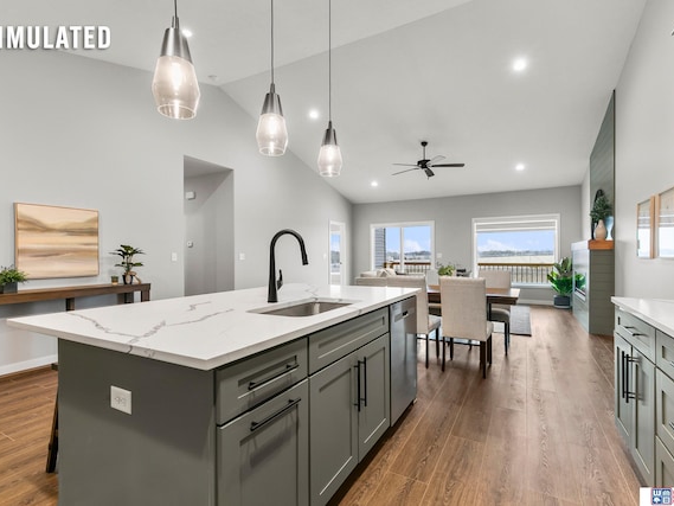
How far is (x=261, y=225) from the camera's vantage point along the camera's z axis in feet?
20.3

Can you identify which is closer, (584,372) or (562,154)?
(584,372)

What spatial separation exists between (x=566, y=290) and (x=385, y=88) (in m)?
5.44

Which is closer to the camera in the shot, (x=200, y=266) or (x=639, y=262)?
(x=639, y=262)

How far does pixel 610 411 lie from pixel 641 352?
1.29 meters

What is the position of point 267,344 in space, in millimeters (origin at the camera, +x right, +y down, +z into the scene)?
(-226, 293, 1118)

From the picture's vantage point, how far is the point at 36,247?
11.2 ft

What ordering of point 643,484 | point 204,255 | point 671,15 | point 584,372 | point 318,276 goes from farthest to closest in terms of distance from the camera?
point 318,276 > point 204,255 > point 584,372 > point 671,15 > point 643,484

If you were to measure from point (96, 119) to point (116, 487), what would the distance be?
4066 millimetres

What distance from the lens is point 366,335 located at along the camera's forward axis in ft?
6.13

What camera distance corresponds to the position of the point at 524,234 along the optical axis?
26.9ft

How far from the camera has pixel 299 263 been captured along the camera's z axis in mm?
7263

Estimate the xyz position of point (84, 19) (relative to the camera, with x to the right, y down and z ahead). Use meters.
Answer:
(-2.32, -2.14, 3.15)

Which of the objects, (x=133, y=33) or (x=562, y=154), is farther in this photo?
(x=562, y=154)

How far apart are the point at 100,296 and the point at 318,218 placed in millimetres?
4767

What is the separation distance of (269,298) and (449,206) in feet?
25.0

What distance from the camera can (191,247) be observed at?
6.17 meters

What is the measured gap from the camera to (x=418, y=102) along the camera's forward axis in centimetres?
518

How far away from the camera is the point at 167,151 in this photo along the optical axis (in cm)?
464

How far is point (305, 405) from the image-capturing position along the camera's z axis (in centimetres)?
134

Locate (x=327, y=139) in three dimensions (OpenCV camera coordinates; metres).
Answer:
(-0.07, -0.83, 2.54)

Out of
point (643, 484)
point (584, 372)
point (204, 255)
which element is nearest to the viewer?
point (643, 484)

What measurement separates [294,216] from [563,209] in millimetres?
5847
